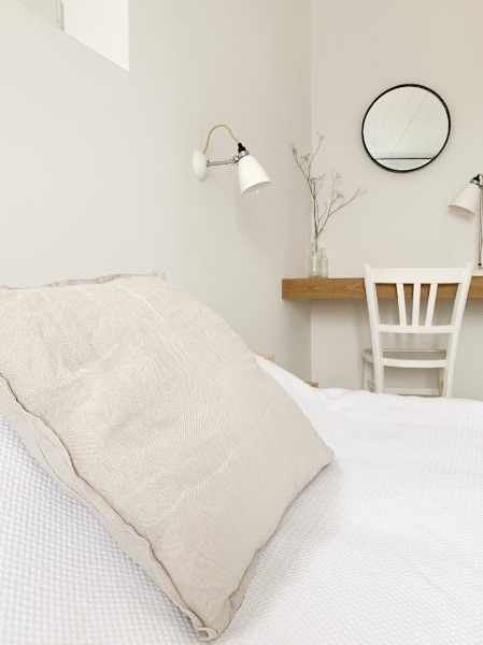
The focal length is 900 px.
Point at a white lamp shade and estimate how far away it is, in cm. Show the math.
Pixel: (252, 175)
Opposite edges: (245, 155), (257, 191)
Size in the image = sqrt((257 - 245)^2 + (191 - 155)^2) = 38 px
Actual size: about 11.7 cm
Distance = focal length * actual size / size in the image = 900 * 11.7 / 38 = 277.1 cm
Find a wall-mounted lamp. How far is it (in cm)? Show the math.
Pixel: (241, 159)
Opposite edges: (196, 151), (270, 183)
Size in the image = sqrt((270 - 196)^2 + (183 - 151)^2) = 81 px
Actual size: about 24.8 cm
Distance = focal length * actual size / size in the image = 900 * 24.8 / 81 = 275.6 cm
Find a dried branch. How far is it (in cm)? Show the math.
Pixel: (318, 187)
Opposite edges: (294, 143), (331, 215)
Size in the image = sqrt((331 - 294)^2 + (215 - 143)^2) = 81 px
Actual size: about 35.9 cm
Distance = focal length * actual size / size in the image = 900 * 35.9 / 81 = 398.9 cm
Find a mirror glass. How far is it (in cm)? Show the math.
Pixel: (406, 128)
Opposite edges: (372, 159), (440, 97)
Size in the image = sqrt((440 - 372)^2 + (159 - 97)^2) = 92 px
Actual size: about 39.4 cm
Distance = focal length * actual size / size in the image = 900 * 39.4 / 92 = 385.4 cm
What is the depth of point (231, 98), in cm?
301.5
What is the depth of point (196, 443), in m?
1.76
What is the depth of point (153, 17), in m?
2.57
